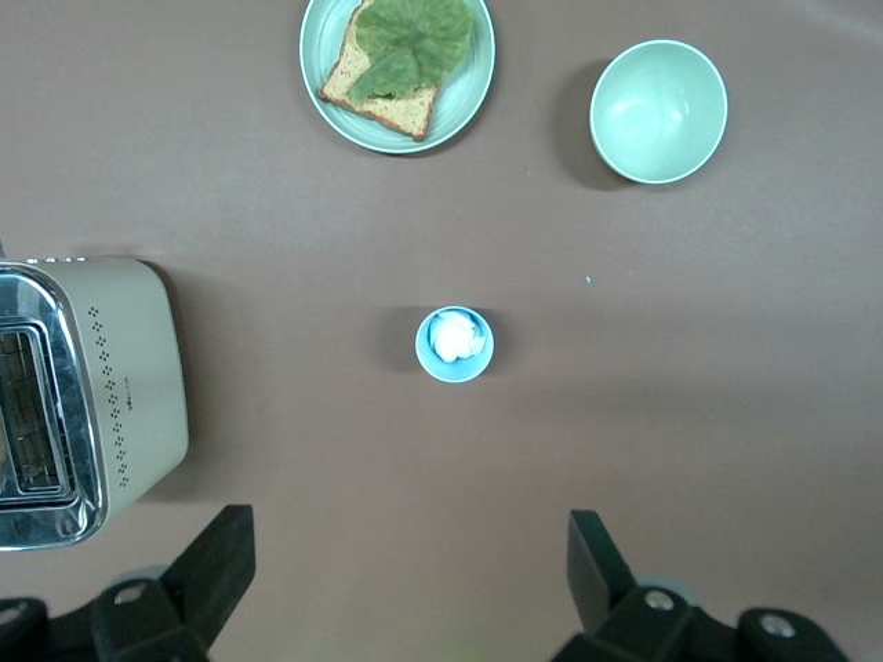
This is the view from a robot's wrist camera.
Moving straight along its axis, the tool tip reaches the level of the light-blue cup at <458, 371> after 0.41 m.
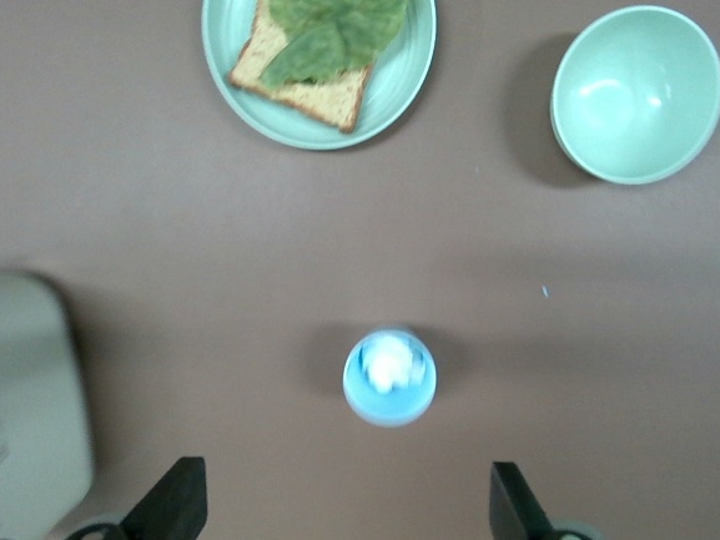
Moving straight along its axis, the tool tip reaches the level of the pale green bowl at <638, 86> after 0.28 m.
